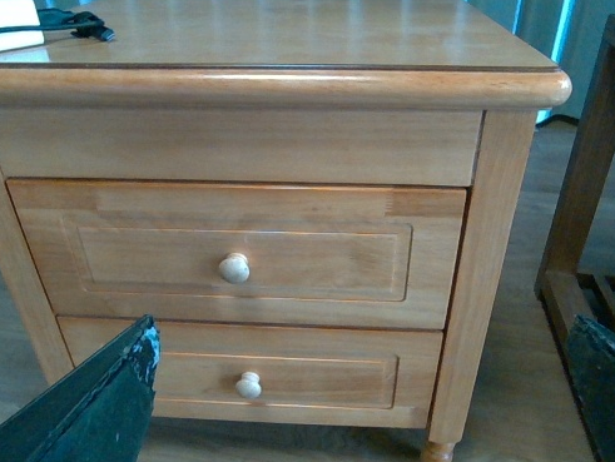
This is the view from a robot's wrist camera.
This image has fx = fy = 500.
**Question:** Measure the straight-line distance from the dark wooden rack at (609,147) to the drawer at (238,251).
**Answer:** 60 cm

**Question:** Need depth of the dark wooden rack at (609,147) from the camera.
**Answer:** 72 cm

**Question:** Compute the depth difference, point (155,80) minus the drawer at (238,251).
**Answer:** -9 cm

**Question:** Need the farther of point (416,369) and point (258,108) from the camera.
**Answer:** Point (416,369)

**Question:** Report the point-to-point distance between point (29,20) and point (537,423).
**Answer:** 74 cm

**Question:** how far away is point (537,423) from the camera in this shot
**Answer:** 67 cm

